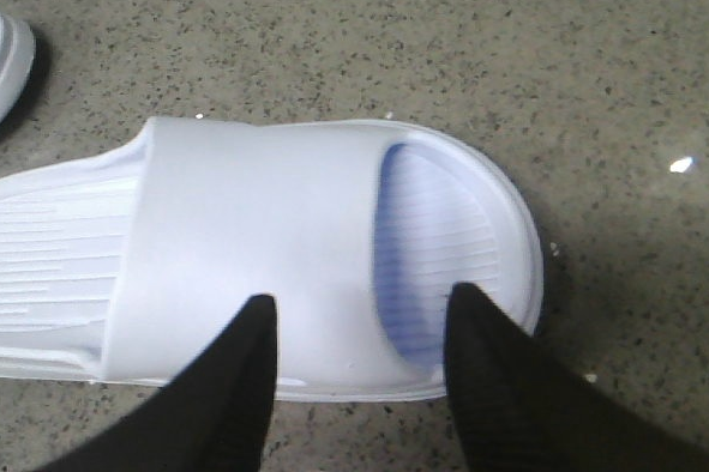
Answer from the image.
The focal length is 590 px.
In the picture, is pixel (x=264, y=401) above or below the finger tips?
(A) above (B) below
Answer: B
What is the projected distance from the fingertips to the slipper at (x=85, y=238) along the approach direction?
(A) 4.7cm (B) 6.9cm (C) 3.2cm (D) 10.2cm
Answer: D
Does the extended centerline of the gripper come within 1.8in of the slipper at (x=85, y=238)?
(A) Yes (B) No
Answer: B
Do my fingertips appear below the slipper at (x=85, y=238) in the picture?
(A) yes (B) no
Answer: A
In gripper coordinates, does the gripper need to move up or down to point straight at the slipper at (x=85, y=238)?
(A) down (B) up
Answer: A
